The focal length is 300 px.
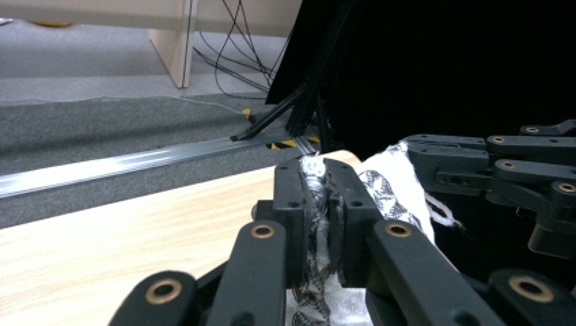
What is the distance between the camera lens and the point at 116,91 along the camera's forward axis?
142.5 centimetres

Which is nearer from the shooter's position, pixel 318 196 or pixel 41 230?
pixel 318 196

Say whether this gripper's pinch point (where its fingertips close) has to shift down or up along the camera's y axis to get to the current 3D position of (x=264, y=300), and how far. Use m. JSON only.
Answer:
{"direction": "down", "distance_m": 0.016}

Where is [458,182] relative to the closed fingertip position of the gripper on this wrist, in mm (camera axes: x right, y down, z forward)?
(76, 4, 36)

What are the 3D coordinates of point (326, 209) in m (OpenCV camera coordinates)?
(0.012, 0.014, 0.089)

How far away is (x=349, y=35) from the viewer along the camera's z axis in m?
1.240

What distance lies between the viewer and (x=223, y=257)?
0.364 m

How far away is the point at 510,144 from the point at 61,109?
1.550 m

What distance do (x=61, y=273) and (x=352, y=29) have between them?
1.245 meters

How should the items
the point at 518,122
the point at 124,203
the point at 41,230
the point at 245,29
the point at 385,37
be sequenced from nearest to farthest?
the point at 41,230 → the point at 124,203 → the point at 518,122 → the point at 385,37 → the point at 245,29

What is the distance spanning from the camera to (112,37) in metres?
1.748

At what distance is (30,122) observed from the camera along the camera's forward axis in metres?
1.152

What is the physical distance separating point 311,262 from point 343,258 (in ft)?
0.037

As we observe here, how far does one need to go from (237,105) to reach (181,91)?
30.5cm

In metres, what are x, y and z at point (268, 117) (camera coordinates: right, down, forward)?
(-0.087, -0.213, 1.405)

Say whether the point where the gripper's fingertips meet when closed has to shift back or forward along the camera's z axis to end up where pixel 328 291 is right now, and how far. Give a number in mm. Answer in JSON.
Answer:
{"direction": "back", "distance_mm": 30}

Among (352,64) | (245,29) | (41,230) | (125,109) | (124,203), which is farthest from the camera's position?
(245,29)

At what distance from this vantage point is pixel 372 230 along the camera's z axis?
0.070 meters

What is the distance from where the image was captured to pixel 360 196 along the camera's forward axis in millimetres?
82

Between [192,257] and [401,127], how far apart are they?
997mm

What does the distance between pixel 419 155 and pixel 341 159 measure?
420mm

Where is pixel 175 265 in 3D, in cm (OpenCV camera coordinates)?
(-12.8, 11.9, 33.8)

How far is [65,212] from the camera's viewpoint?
958 millimetres

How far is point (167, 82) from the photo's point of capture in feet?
5.266

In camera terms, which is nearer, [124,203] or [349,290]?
[349,290]

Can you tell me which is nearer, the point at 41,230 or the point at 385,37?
the point at 41,230

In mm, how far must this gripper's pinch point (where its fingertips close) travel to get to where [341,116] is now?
1330
